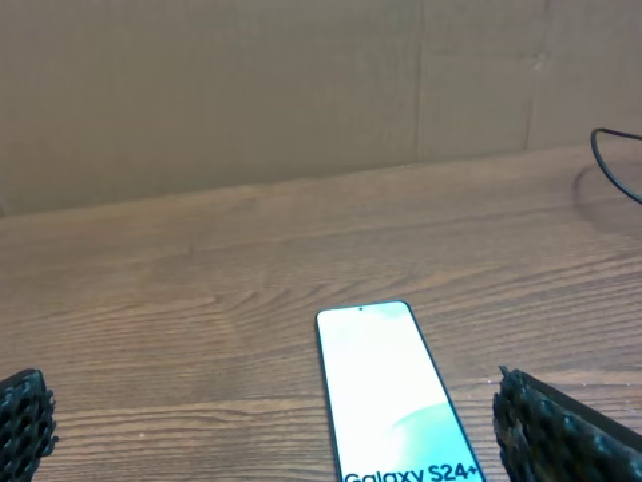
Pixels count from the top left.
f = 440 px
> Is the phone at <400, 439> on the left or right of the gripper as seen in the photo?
right
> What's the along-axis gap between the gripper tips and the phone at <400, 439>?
4.1 inches
